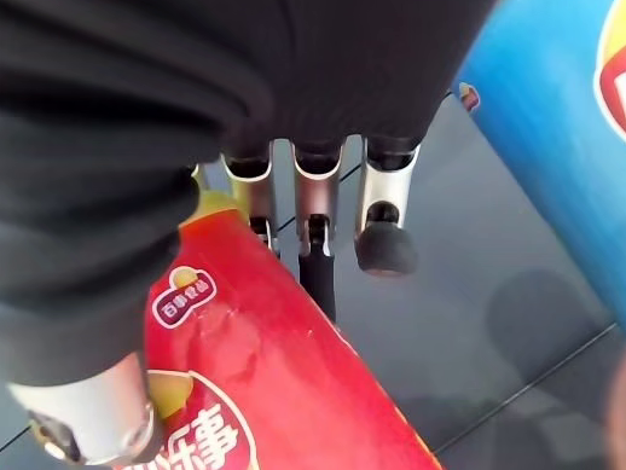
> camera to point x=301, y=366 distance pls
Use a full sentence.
Point x=301, y=366 has a depth from the camera of 3.7 in.
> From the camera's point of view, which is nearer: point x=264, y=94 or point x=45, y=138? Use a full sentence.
Of point x=45, y=138 and point x=264, y=94, the one nearer the lens is point x=45, y=138.
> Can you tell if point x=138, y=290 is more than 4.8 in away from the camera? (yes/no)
No
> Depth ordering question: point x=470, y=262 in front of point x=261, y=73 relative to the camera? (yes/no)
No
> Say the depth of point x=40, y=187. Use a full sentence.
Seen from the camera, point x=40, y=187 lies at a depth of 1.9 in.
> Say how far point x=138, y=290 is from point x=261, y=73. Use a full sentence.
The actual distance between point x=138, y=290 and point x=261, y=73 is close to 1.6 in.
